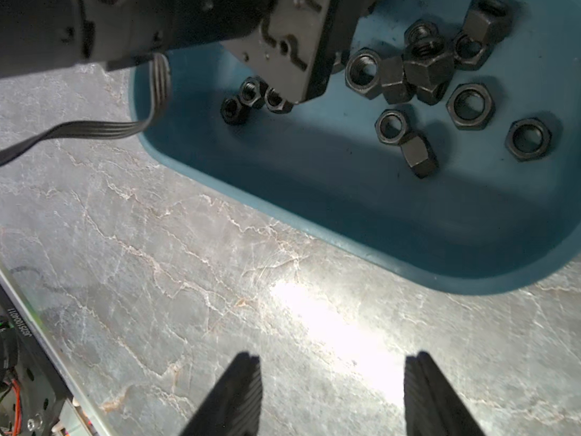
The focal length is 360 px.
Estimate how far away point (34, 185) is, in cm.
37.3
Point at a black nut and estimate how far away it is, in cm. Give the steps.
Position in the image: (529, 137)
Endpoints: (525, 119), (531, 160)
Size in pixels = √((531 - 525)² + (160 - 119)²) = 41 px
Physical size ≈ 1.8 cm
Distance from the camera = focal length · physical size / size in pixels = 360 · 1.8 / 41 = 15.8 cm
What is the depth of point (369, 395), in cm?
20.0
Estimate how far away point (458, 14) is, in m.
0.190
